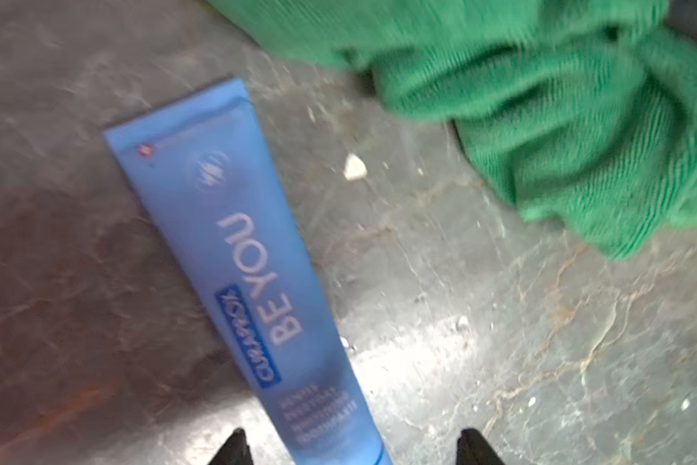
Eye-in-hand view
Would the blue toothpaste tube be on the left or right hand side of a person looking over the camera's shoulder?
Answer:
Left
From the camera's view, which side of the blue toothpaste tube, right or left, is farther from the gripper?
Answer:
Left
